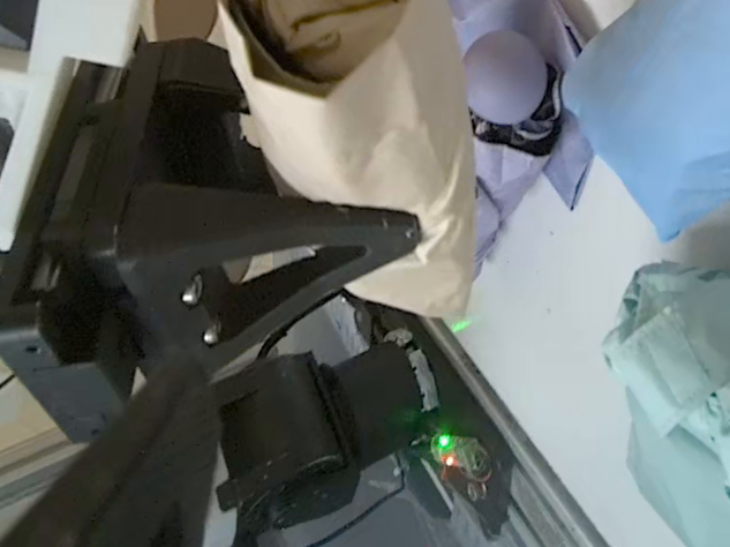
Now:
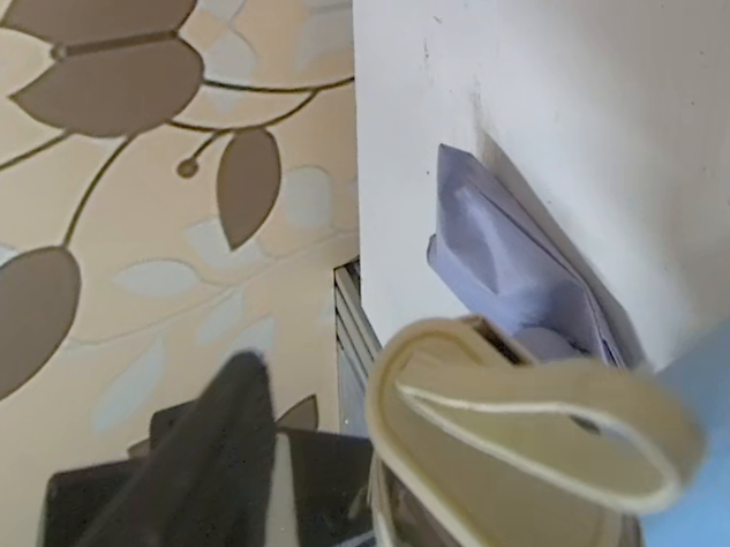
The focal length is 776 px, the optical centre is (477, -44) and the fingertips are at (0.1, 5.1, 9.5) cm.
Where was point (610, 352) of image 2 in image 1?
[573, 38]
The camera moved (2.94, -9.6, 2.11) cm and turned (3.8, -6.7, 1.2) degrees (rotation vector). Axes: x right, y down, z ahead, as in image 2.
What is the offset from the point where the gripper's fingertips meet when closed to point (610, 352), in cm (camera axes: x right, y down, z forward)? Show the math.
In image 1: (573, 38)
Lens distortion: small, but non-square pixels can throw off triangulation
Depth ~ 32.7 cm
Right of the camera ~ 5.6 cm
Down from the camera ~ 15.6 cm
From the fingertips = (right, down, depth) - fingertips = (5.6, 15.6, 32.7) - (0.1, 5.1, 9.5) = (5.5, 10.5, 23.2) cm
Would closing now pinch that exact spot? no
